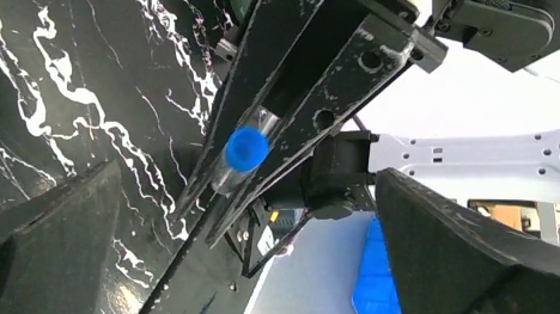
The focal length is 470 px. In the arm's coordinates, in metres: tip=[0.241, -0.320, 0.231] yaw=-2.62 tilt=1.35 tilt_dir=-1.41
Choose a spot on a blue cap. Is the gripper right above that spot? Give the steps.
Blue cap: pixel (247, 148)
Spot straight below the gripper: (248, 174)
Offset right in the image: about -0.002 m
Offset up in the image: about 0.008 m
Image right, in the arm's axes = (cos(yaw), sin(yaw)) = (cos(-2.62), sin(-2.62)) = (-0.867, -0.498)
Image up, in the arm's axes = (-sin(yaw), cos(yaw)) = (0.498, -0.867)
Move = offset right * image right + offset up * image up = -0.002 * (-0.867, -0.498) + 0.008 * (0.498, -0.867) = (0.006, -0.006) m
Goal = tip + move = (0.241, -0.320) + (0.006, -0.006) = (0.247, -0.326) m
Length of the move = sqrt(0.006^2 + (-0.006)^2) = 0.008 m
Lined up (within 0.02 m)? 0.008 < 0.02, so yes
